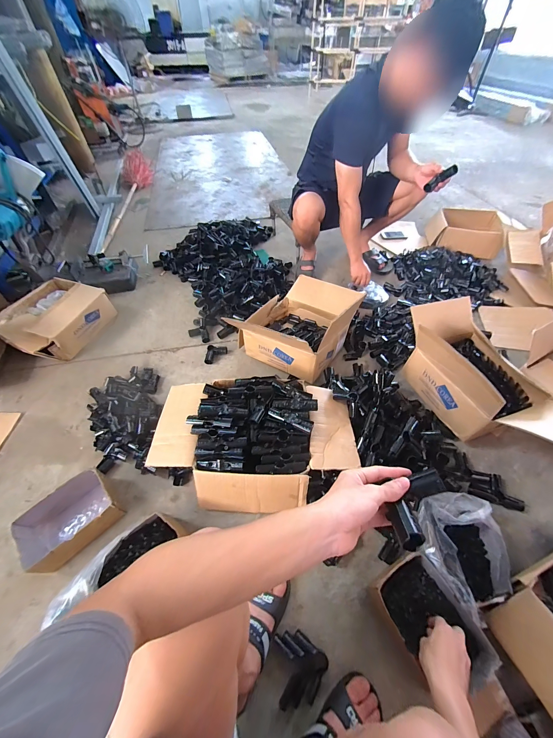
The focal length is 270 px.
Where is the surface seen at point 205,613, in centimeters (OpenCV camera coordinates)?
(-7.3, 25.1, 27.3)

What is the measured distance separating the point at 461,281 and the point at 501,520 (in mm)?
1157

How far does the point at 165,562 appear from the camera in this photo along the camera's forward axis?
279mm

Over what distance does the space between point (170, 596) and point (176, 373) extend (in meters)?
0.88

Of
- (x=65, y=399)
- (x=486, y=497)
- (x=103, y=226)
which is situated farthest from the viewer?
(x=103, y=226)

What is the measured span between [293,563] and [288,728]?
55.2 centimetres

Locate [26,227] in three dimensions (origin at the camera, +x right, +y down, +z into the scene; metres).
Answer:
(-1.135, -0.640, 1.210)

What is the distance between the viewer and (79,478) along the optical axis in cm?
75.2

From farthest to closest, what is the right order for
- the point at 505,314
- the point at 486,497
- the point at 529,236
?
1. the point at 529,236
2. the point at 505,314
3. the point at 486,497

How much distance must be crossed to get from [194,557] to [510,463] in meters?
1.01

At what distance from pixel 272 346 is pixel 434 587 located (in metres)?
0.78

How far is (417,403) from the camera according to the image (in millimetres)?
958

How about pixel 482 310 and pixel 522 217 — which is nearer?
pixel 482 310

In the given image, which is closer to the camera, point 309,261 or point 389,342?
point 389,342

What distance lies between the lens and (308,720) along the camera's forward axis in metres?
0.53

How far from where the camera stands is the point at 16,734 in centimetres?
16.2

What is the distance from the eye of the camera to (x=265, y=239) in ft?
5.61

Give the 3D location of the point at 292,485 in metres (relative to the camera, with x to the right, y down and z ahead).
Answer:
(0.043, 0.304, 0.698)

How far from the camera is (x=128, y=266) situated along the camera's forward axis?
1.41 metres

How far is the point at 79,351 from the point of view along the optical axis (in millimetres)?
1143

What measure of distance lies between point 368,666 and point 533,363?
1.00m

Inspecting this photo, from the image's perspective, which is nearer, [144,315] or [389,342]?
[389,342]

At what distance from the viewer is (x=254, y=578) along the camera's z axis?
0.913 feet
